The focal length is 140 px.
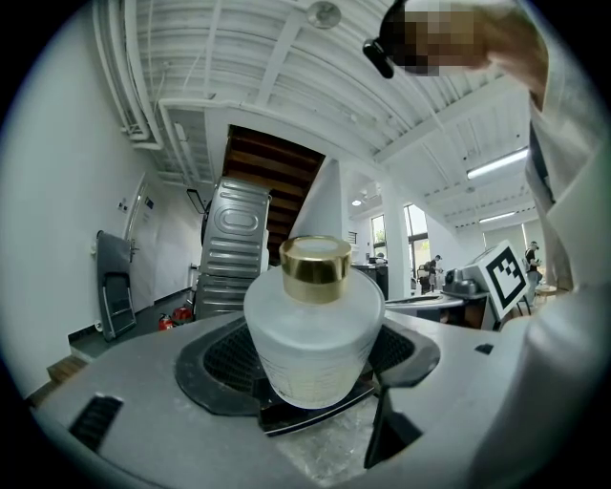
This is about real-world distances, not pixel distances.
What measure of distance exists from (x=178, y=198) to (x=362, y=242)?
5.546m

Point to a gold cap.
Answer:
[314,267]

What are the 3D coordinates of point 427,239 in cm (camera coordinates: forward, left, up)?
(519.6, -515.9, 16.1)

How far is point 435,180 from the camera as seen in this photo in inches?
81.90

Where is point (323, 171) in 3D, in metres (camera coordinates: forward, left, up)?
(1.955, -0.219, 1.039)

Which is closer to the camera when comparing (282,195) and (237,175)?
(237,175)

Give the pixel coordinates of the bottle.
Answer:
(312,329)

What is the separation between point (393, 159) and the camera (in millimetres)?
1597

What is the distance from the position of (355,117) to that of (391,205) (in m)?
1.236

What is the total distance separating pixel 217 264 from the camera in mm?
965

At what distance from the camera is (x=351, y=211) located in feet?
15.279

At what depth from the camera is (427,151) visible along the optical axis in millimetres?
1481

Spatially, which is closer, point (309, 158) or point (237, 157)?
point (237, 157)

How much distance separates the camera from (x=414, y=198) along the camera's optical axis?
2.367m

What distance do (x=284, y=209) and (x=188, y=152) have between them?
1615mm

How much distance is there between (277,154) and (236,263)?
142.7 cm

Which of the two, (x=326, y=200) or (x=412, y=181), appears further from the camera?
(x=412, y=181)

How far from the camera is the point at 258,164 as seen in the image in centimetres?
164.9

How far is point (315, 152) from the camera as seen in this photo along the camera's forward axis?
1778 millimetres
